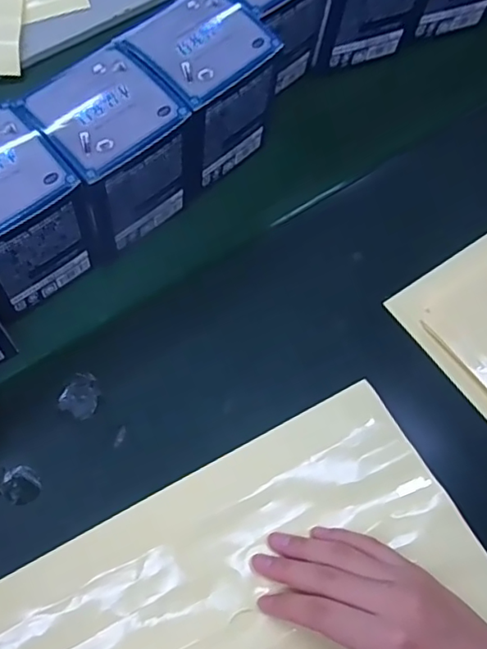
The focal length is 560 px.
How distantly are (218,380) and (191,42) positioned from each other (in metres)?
0.219

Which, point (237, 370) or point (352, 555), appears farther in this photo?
point (237, 370)

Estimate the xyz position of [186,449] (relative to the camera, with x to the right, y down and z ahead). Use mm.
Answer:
(-38, 83, 358)

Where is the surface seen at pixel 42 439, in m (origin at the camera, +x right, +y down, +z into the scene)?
(-0.131, 0.076, 0.347)

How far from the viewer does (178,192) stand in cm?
41.3

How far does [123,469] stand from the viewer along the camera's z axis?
348 millimetres

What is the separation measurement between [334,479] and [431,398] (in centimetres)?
9.0

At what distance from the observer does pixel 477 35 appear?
1.786 ft

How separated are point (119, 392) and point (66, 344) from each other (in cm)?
5.1

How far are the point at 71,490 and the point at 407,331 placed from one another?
254 millimetres

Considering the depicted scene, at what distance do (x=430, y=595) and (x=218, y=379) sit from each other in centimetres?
17.8

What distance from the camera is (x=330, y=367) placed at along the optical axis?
39.0cm

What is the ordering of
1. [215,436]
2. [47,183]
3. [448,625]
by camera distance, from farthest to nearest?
[215,436] → [47,183] → [448,625]

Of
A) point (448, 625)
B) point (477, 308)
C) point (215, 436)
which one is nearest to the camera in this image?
point (448, 625)

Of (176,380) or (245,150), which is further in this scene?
(245,150)

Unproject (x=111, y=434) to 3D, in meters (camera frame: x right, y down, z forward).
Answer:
(-0.086, 0.073, 0.353)

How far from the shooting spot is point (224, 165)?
44.0 cm

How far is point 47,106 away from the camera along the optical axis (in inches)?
13.76

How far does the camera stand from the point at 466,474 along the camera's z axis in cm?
36.6

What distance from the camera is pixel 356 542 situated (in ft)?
1.071

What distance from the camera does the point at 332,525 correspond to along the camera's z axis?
13.36 inches

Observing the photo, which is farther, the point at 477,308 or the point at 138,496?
the point at 477,308

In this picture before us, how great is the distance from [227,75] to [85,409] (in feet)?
0.763
